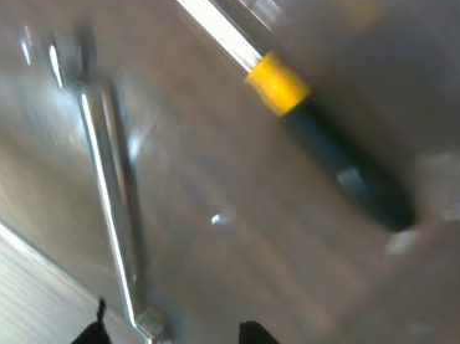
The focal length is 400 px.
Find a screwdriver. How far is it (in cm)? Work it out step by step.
Location: (371, 185)
Endpoints: (282, 120), (311, 92)
Size in the image = √((311 - 282)² + (120 - 92)²) = 40 px
Real size ≈ 1.8 cm
Distance = focal length · real size / size in the image = 400 · 1.8 / 40 = 18.0 cm
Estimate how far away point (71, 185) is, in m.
0.196
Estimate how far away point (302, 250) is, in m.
0.203
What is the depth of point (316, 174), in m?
0.192
